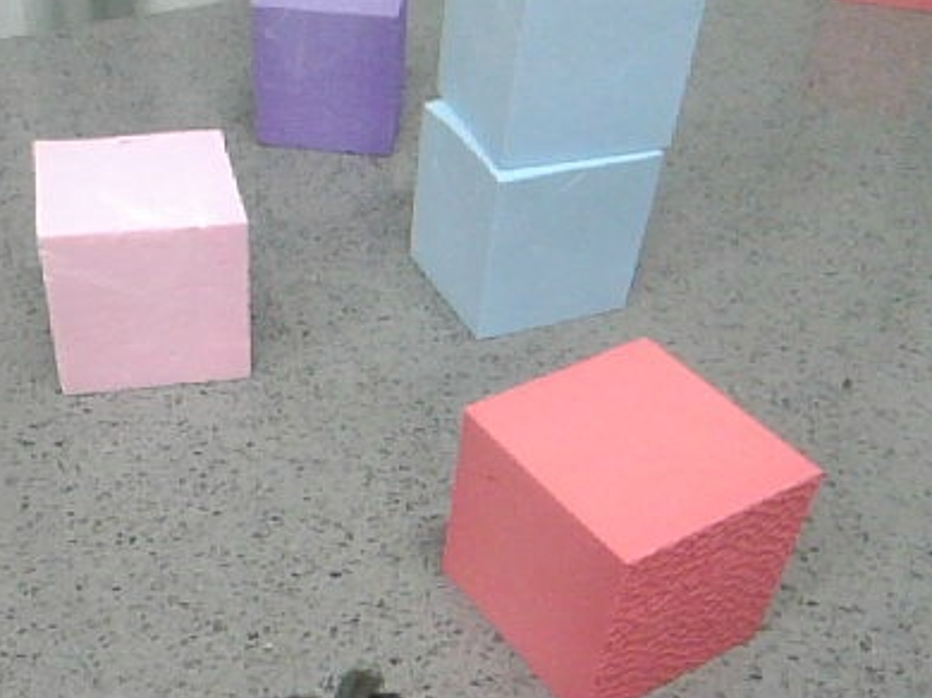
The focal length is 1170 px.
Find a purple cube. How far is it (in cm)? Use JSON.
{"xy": [330, 39], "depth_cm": 47.3}
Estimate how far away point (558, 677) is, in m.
0.293
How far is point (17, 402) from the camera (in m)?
0.381
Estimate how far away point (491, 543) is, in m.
0.300
